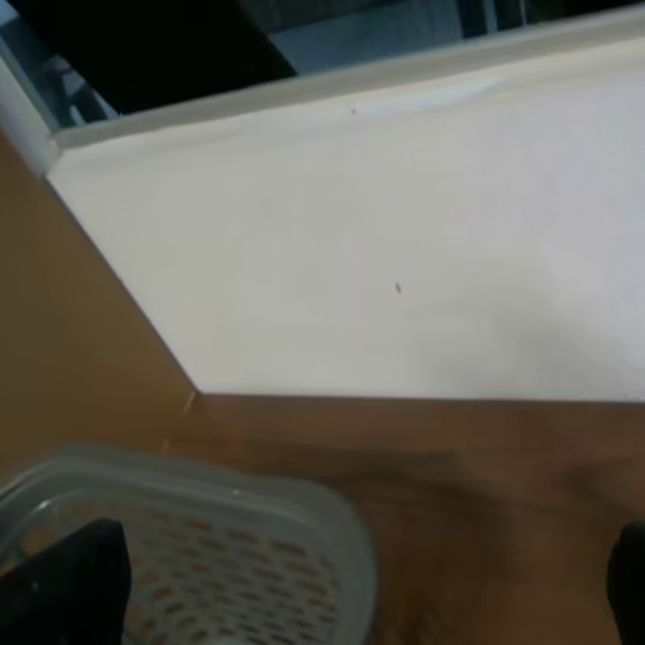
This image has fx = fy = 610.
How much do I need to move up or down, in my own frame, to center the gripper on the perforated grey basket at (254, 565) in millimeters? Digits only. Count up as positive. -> -239
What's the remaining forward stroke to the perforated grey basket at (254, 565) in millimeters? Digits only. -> 224
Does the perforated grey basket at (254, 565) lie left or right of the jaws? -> left
